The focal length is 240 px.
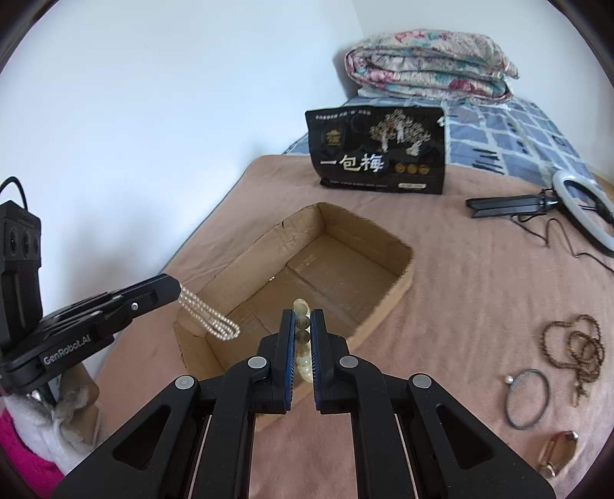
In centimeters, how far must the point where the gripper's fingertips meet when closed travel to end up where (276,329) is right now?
16.3

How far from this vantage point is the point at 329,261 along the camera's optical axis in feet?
1.061

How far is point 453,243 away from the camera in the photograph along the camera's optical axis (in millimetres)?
282

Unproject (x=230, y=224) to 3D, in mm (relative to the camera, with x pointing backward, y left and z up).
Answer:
(-462, 144, 63)

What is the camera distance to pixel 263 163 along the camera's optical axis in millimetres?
576

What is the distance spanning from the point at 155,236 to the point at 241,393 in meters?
0.478

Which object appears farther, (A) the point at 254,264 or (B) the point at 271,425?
(A) the point at 254,264

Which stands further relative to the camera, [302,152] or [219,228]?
[302,152]

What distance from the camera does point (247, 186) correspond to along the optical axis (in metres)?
0.542

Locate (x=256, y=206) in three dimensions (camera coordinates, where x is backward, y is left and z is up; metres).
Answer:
(-0.474, 0.093, 0.101)

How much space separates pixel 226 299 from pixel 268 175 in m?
0.352

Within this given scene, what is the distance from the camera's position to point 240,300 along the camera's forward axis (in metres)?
0.319

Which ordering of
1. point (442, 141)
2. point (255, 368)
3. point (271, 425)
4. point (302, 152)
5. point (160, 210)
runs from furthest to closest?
1. point (302, 152)
2. point (160, 210)
3. point (442, 141)
4. point (271, 425)
5. point (255, 368)

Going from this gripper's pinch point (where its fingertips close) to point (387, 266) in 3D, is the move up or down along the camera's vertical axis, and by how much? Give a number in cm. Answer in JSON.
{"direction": "up", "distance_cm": 2.3}

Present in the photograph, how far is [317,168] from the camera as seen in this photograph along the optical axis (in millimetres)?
413

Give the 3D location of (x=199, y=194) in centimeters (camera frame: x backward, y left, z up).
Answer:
(-49.7, 23.5, 13.9)

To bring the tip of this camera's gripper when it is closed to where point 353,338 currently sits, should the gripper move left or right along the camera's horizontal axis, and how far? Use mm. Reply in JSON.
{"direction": "right", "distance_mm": 44}

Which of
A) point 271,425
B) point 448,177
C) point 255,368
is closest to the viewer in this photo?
point 255,368

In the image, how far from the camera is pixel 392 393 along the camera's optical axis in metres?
0.065

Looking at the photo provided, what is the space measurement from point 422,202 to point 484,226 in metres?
0.113

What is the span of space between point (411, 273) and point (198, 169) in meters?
0.479

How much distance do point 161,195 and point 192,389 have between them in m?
0.474

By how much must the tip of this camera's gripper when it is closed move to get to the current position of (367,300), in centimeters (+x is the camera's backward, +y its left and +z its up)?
(-14.0, -7.6, -1.7)

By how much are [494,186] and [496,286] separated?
8.56 inches

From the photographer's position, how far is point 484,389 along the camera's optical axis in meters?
0.157

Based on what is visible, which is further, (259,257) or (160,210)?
(160,210)

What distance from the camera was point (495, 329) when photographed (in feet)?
0.626
